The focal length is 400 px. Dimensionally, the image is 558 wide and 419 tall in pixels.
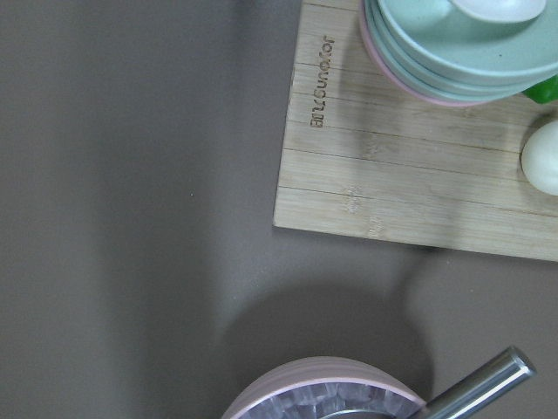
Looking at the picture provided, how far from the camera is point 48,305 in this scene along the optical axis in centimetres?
34.7

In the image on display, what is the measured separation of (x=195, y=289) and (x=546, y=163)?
0.977 feet

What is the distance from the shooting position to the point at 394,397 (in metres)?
0.29

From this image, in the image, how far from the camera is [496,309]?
14.15 inches

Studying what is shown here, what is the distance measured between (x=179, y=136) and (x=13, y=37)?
0.15m

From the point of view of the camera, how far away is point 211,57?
32.8cm

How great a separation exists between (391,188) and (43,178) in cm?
28.8

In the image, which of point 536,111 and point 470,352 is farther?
point 470,352

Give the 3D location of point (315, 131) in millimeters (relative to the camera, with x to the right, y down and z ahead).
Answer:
(28, -62, 323)

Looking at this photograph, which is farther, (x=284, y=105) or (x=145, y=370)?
(x=145, y=370)

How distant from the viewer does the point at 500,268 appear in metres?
0.35

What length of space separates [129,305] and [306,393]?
0.17 metres

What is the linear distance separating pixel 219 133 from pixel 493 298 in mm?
280

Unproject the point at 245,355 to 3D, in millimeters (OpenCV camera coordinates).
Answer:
(-31, 131, 358)

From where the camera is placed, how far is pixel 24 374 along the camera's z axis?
1.161ft

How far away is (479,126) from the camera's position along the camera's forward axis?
32.7cm

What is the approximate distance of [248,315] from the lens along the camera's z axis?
13.93 inches

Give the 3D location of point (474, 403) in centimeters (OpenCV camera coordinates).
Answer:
(11.7, 11.7, 24.2)

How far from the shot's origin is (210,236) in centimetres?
34.5

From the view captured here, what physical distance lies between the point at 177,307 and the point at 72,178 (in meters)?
0.14
